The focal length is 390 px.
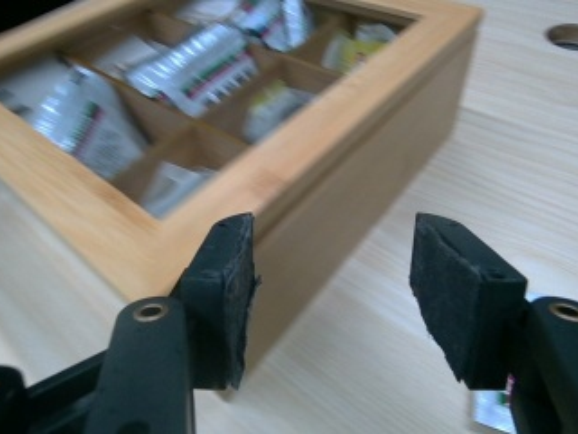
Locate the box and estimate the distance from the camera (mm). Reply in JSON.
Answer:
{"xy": [351, 190], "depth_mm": 183}

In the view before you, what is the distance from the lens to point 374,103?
0.543 ft

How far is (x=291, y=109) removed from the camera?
22.3cm

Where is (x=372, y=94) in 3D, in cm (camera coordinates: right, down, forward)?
(3.7, -5.3, 16.9)

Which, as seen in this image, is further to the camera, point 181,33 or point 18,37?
point 181,33

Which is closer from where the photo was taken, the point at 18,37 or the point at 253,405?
the point at 253,405

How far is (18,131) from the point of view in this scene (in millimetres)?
174

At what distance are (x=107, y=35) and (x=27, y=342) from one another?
207mm

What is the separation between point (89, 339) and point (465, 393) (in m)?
0.188

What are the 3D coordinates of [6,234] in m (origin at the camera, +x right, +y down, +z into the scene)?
(-0.189, 0.012, 0.267)

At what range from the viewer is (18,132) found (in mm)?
173

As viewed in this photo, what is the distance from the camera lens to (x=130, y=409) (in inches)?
1.91

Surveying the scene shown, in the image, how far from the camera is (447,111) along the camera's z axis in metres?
0.246

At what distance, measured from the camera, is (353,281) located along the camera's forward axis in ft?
0.700

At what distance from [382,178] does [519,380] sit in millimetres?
150

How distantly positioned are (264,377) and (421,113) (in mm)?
158

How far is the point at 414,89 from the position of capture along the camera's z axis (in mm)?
188

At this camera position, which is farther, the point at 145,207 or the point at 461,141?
the point at 461,141
